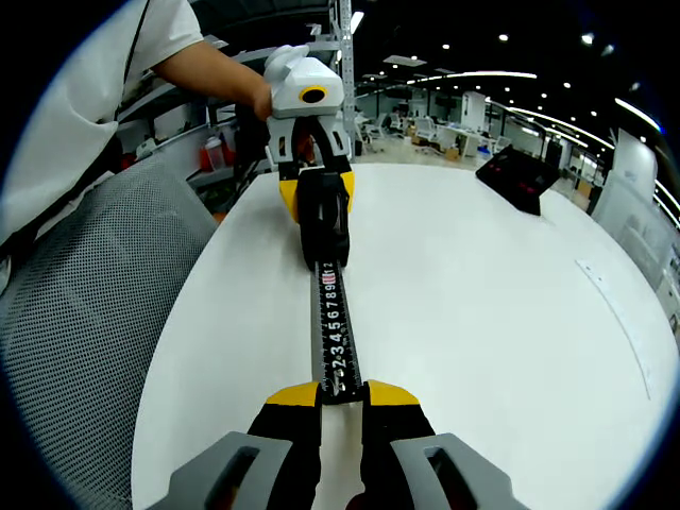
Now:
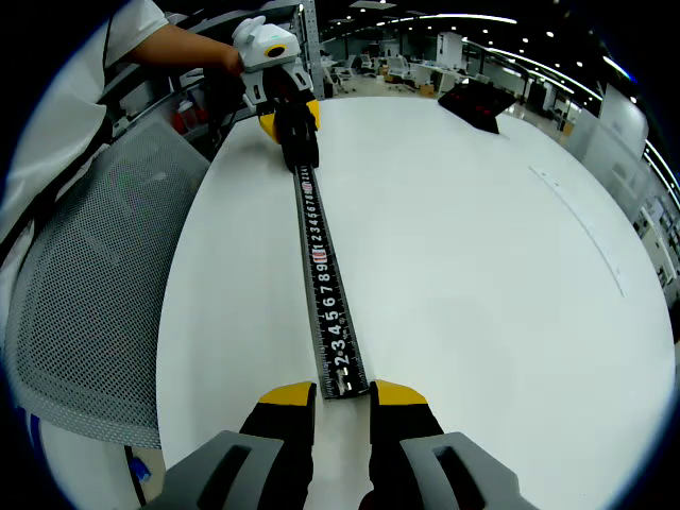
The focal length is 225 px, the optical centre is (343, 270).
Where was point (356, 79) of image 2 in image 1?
[385, 139]
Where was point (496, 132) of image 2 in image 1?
[538, 213]
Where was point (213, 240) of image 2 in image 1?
[200, 351]
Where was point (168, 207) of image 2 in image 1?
[160, 275]
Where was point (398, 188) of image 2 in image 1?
[447, 314]
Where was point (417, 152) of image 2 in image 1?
[464, 250]
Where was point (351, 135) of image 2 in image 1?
[386, 217]
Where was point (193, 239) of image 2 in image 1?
[179, 337]
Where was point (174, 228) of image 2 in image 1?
[165, 304]
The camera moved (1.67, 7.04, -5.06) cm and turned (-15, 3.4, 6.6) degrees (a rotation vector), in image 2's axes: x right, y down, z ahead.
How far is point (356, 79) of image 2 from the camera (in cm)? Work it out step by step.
Same point in image 1: (385, 139)
Lens distortion: too large to triangulate
Depth by eye ≈ 357.5 cm
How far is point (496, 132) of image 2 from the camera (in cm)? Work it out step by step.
Same point in image 1: (538, 213)
Lens distortion: too large to triangulate
Depth by eye ≈ 36.9 cm
